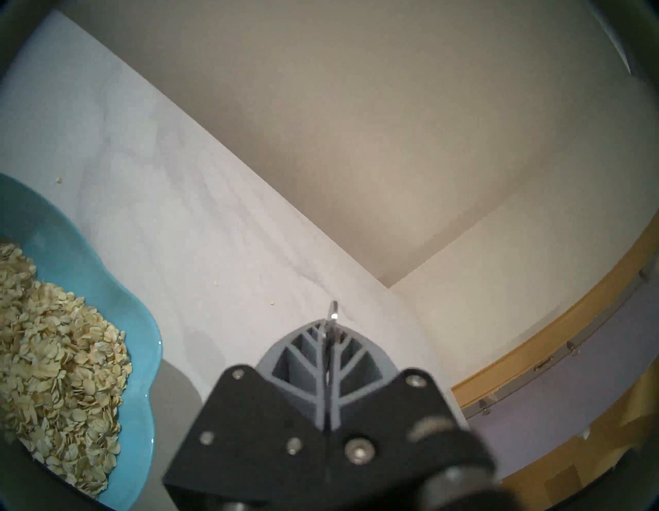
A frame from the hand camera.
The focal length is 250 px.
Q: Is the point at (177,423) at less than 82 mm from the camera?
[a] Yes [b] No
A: [b] No
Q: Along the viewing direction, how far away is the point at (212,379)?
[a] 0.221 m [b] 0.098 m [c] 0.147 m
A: [a] 0.221 m
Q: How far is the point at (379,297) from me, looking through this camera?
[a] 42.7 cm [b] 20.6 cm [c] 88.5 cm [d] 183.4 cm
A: [c] 88.5 cm
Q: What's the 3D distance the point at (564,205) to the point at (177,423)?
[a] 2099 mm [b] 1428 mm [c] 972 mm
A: [b] 1428 mm
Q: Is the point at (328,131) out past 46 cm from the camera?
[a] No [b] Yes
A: [b] Yes
